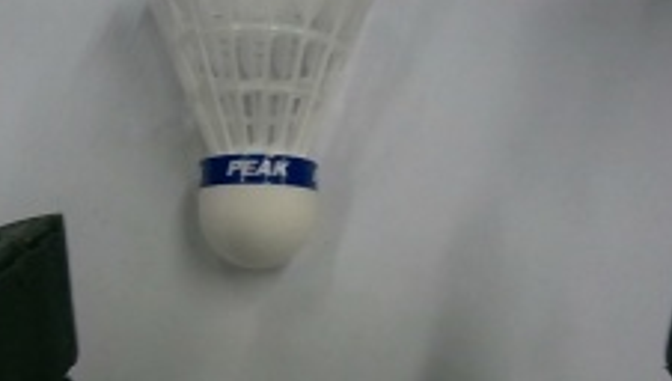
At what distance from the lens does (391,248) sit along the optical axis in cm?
15.4

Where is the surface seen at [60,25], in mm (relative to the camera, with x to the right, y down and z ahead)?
(-74, -44, 173)

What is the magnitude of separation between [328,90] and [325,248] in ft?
0.122

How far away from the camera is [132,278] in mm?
147

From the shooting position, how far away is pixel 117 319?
0.143 m

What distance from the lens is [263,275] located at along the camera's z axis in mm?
149

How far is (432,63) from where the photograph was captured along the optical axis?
174 mm

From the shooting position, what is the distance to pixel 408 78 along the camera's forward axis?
0.172 m

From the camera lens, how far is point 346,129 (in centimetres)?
16.5

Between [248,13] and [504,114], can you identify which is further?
[504,114]

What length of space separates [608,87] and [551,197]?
37 mm

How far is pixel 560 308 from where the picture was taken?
0.150 metres

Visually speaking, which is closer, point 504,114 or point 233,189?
point 233,189

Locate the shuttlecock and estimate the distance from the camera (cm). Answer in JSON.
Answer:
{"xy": [260, 87], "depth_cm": 13.1}

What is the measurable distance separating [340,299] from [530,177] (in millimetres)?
57

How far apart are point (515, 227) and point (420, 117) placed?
0.120 ft

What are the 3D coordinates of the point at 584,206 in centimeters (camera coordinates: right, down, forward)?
(6.1, 0.4, 16.0)

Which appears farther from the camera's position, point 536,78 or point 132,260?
point 536,78
